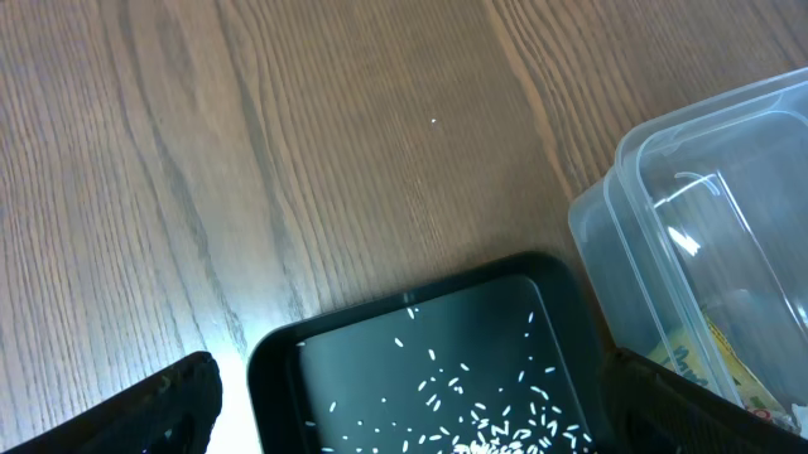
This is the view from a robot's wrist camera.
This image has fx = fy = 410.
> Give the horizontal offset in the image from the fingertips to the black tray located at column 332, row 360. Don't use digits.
left by five centimetres
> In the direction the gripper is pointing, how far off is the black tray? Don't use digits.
twelve centimetres
